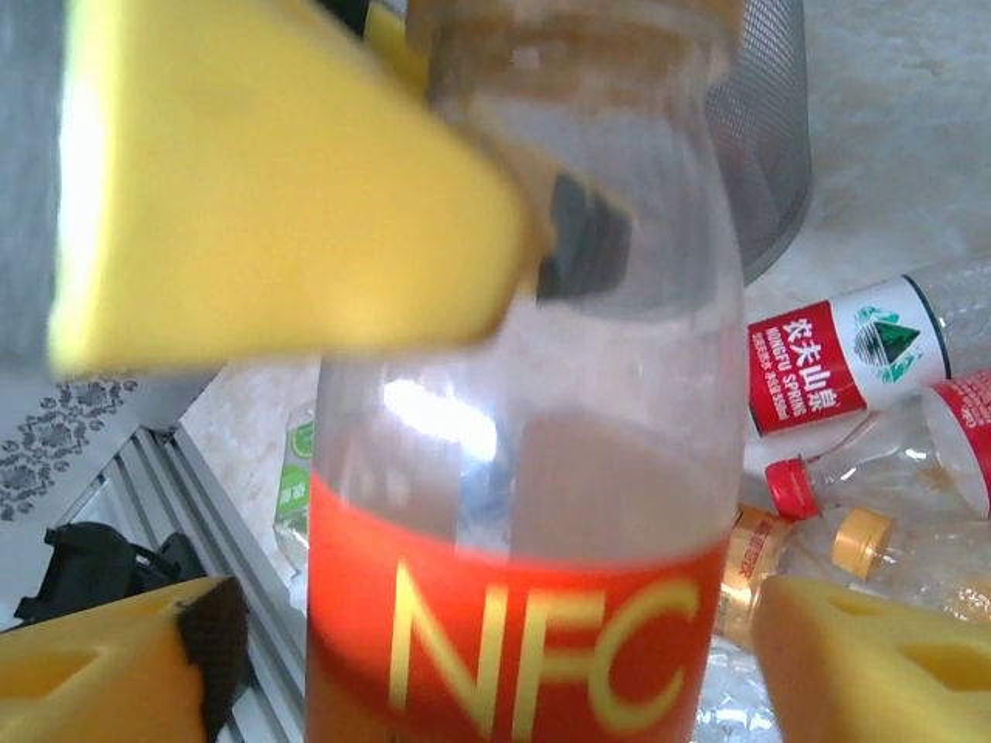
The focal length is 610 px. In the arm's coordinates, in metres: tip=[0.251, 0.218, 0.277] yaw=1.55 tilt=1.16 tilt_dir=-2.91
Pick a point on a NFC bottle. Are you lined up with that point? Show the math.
NFC bottle: at (527, 465)
Going straight down, the gripper lands at: (500, 608)
Offset right in the image ~ 0.021 m
Offset up in the image ~ 0.004 m
Image right, in the arm's axes = (cos(yaw), sin(yaw)) = (cos(1.55), sin(1.55)) = (0.021, 1.000)
Image up, in the arm's axes = (-sin(yaw), cos(yaw)) = (-1.000, 0.021)
Move = offset right * image right + offset up * image up = 0.021 * (0.021, 1.000) + 0.004 * (-1.000, 0.021) = (-0.004, 0.021) m
New position = tip + move = (0.251, 0.218) + (-0.004, 0.021) = (0.247, 0.239) m
Length of the move = sqrt((-0.004)**2 + 0.021**2) = 0.021 m
Lined up (within 0.02 m)? 0.021 >= 0.02, so no
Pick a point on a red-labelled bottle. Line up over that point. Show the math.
Red-labelled bottle: at (829, 356)
Going straight down, the gripper lands at: (500, 608)
Offset right in the image ~ 0.076 m
Offset up in the image ~ 0.160 m
Image right, in the arm's axes = (cos(yaw), sin(yaw)) = (cos(1.55), sin(1.55)) = (0.021, 1.000)
Image up, in the arm's axes = (-sin(yaw), cos(yaw)) = (-1.000, 0.021)
Move = offset right * image right + offset up * image up = 0.076 * (0.021, 1.000) + 0.160 * (-1.000, 0.021) = (-0.158, 0.079) m
New position = tip + move = (0.251, 0.218) + (-0.158, 0.079) = (0.093, 0.297) m
Length of the move = sqrt((-0.158)**2 + 0.079**2) = 0.177 m
Already lined up (within 0.02 m)? 0.177 >= 0.02, so no
